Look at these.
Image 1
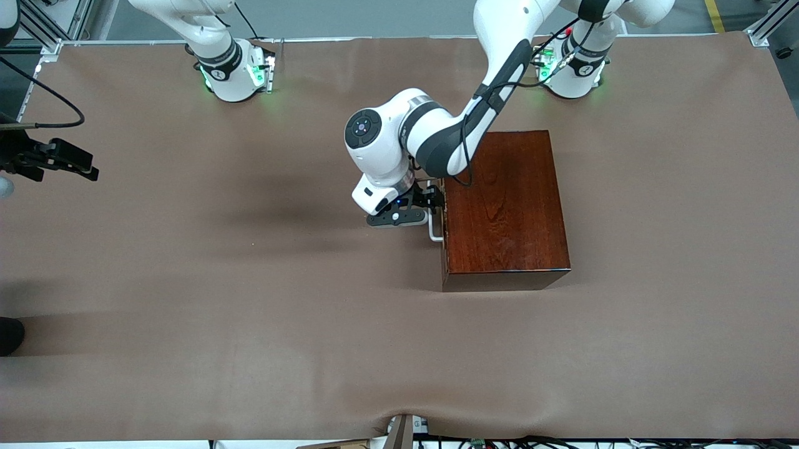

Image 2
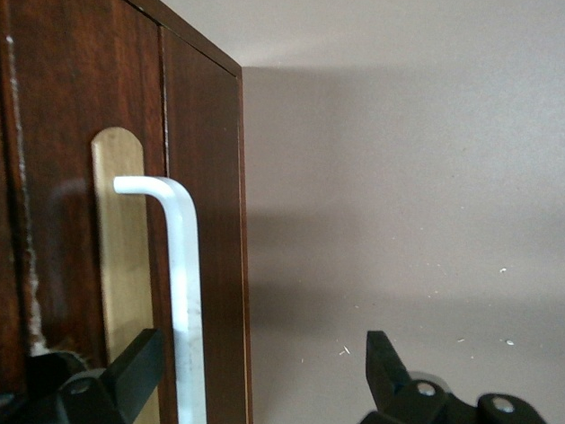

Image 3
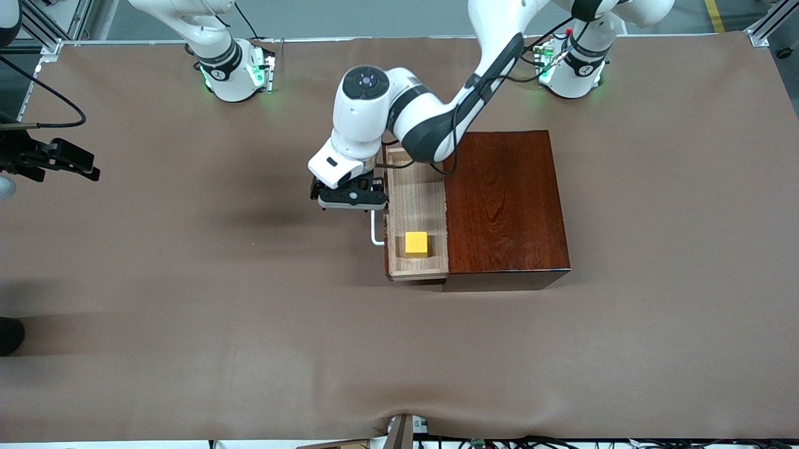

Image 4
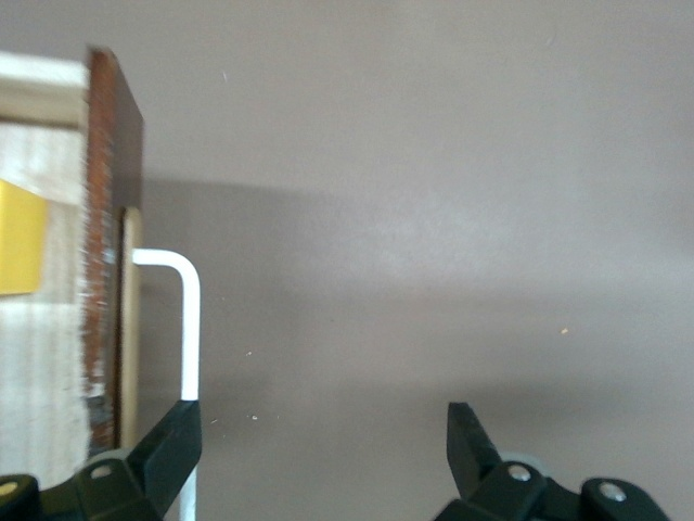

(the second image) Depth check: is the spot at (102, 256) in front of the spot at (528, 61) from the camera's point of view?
yes
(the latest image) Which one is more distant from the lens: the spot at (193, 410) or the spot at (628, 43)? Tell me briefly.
That would be the spot at (628, 43).
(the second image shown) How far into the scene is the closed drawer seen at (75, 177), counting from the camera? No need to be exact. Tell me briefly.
The depth is 134 millimetres.
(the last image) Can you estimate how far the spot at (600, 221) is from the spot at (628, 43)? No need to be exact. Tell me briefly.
Around 203 millimetres.
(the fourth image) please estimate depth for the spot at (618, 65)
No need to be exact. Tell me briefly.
Roughly 457 millimetres.
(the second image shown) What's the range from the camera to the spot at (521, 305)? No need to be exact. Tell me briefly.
Maybe 247 millimetres.
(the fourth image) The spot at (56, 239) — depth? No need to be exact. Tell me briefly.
It's about 223 millimetres away.
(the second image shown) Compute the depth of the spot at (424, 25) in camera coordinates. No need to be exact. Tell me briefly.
That's 248 millimetres.
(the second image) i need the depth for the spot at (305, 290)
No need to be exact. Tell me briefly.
It's 293 millimetres away.
